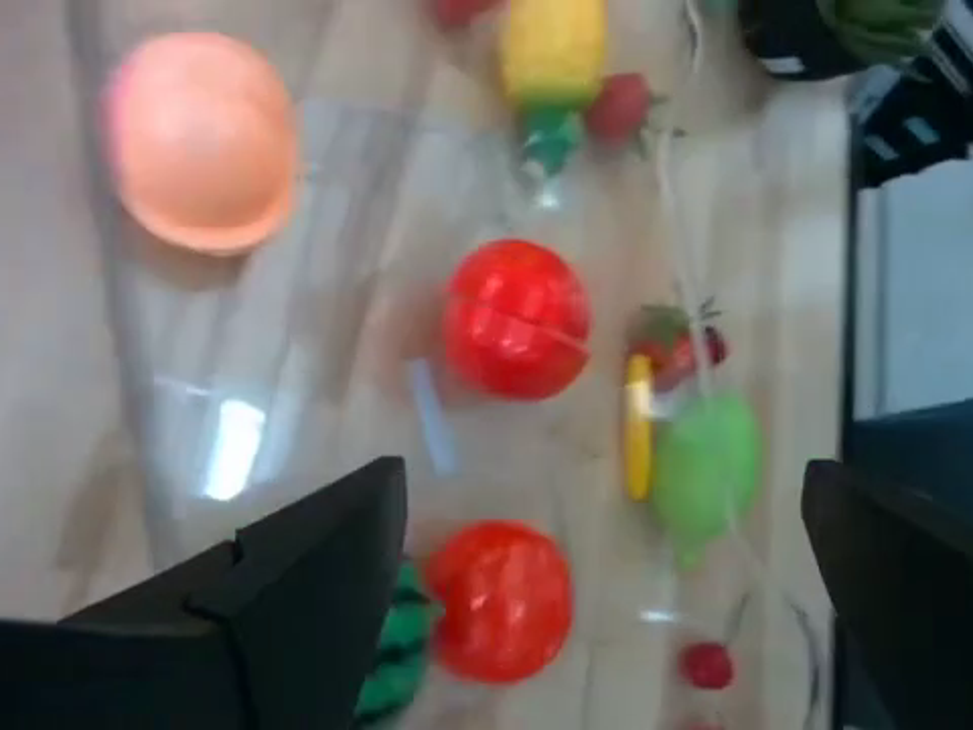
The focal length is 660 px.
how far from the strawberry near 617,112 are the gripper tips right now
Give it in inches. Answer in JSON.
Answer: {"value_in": 9.8}
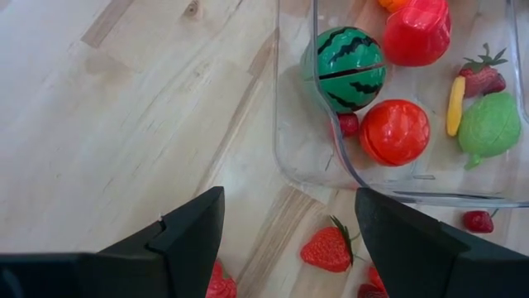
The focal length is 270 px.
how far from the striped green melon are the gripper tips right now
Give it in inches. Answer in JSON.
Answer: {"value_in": 4.5}
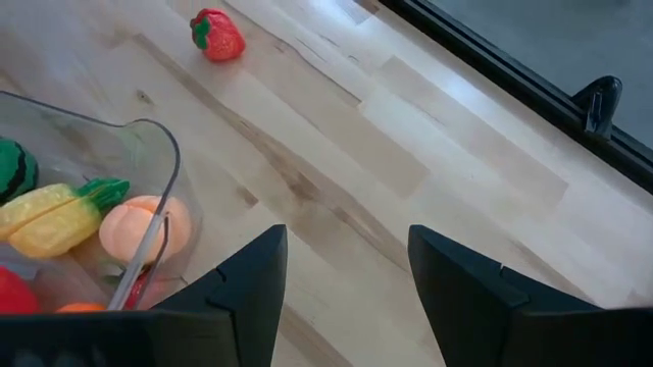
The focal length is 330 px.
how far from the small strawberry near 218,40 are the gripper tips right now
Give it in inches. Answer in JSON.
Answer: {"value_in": 10.9}
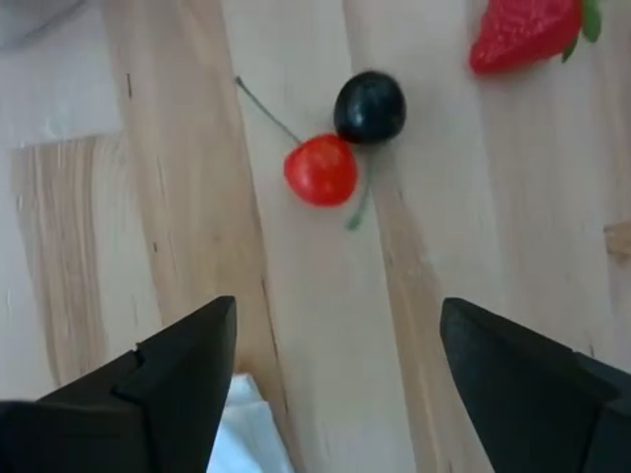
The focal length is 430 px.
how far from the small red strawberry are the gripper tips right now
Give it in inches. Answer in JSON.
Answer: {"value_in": 4.4}
